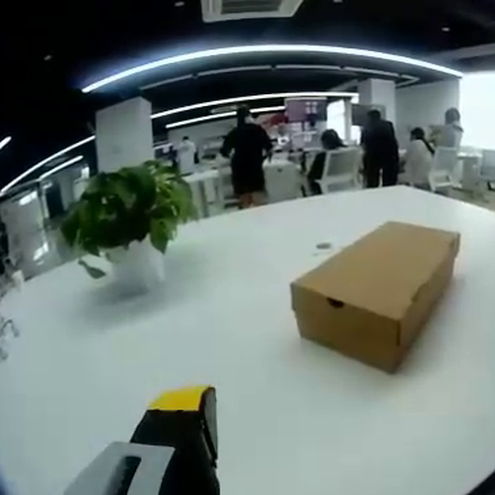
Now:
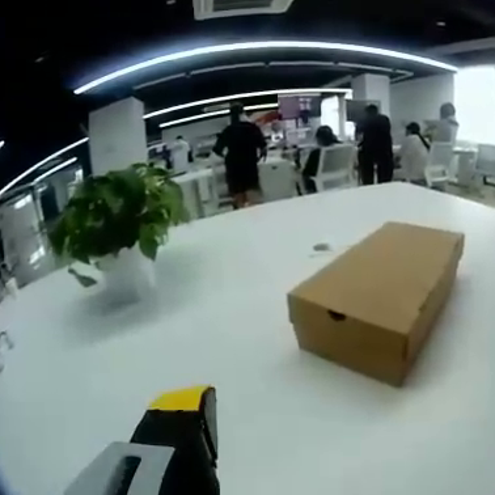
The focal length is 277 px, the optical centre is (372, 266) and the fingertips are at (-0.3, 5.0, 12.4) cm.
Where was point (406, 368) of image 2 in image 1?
[400, 355]
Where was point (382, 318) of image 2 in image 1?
[377, 306]
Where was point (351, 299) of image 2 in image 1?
[350, 290]
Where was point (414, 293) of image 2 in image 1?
[409, 285]
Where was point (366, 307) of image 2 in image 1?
[363, 296]
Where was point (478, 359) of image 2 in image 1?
[471, 351]
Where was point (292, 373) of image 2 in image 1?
[293, 361]
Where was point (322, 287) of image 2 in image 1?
[323, 278]
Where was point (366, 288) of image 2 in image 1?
[364, 281]
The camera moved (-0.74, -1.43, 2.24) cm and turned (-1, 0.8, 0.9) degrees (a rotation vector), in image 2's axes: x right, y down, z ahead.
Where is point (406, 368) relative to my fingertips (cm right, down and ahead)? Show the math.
In image 1: (400, 355)
Lens distortion: too large to triangulate
Depth by eye ≈ 29.9 cm
Right of the camera ≈ 3.9 cm
Down from the camera ≈ 11.7 cm
Offset = (right, down, depth) − fingertips = (3.9, 11.7, 29.9) − (-0.3, 5.0, 12.4) = (4.2, 6.7, 17.5) cm
Is that point where the fingertips would close? no
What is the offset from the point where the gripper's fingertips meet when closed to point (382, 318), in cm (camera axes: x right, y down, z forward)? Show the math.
In image 1: (377, 306)
Lens distortion: small
Corrected for the turn = (377, 306) rotated by (1, -0.8, -0.9) degrees = (374, 301)
Parallax in y = 301 − 318 = -17 px
Pixels from centre = 301 − 266 = 35 px
Depth = (focal length × move down − pixels from centre × move ahead) ÷ parallax = (277 × (-1.43) − 35 × 2.24) ÷ (-17) = (-396.11 − 78.4) ÷ (-17) = -474.51 ÷ (-17) = 27.9 cm
Right of the camera = (x − centre x) × depth ÷ focal length = (382 − 372) × 27.9 ÷ 277 = 1.0 cm
Down from the camera = (y − centre y) × depth ÷ focal length = (318 − 266) × 27.9 ÷ 277 = 5.2 cm
Offset = (right, down, depth) − fingertips = (1.0, 5.2, 27.9) − (-0.3, 5.0, 12.4) = (1.3, 0.2, 15.5) cm
Is that point where the fingertips would close? no
